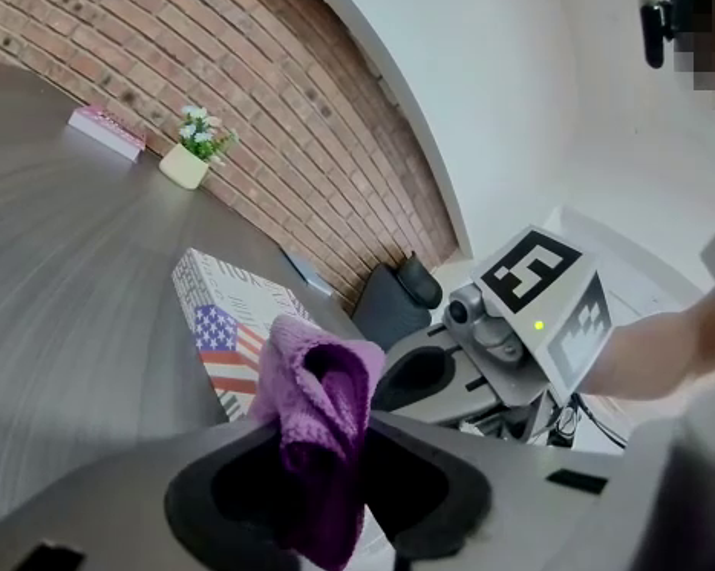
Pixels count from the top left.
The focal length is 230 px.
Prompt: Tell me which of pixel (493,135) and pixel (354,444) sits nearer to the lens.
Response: Pixel (354,444)

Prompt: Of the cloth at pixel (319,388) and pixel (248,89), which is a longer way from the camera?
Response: Pixel (248,89)

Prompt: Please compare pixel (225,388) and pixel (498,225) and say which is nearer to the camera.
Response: Pixel (225,388)

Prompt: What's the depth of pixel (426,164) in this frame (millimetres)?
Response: 972 mm

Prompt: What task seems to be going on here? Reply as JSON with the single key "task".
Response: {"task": "using a gripper to hold and move a purple cloth over a table"}

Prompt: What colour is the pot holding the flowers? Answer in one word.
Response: Cream

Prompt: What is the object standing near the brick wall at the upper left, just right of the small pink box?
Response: A potted flowering plant

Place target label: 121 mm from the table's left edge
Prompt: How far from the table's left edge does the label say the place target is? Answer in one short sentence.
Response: The label says the place target is 121 mm from the table's left edge.

